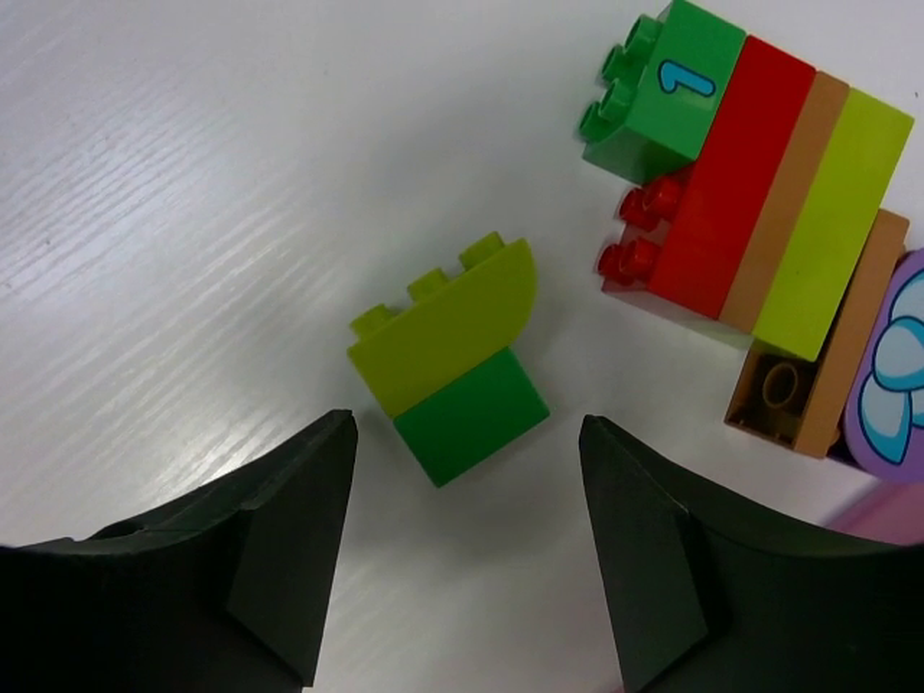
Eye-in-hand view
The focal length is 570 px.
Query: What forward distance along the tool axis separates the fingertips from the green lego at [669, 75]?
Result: 1.9 inches
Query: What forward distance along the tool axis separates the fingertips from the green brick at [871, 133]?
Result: 1.8 inches
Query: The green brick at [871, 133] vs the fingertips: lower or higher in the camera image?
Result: higher
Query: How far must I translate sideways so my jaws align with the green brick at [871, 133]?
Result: 3.9 inches to the right
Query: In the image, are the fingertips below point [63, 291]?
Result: yes
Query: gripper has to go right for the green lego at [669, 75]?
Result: yes
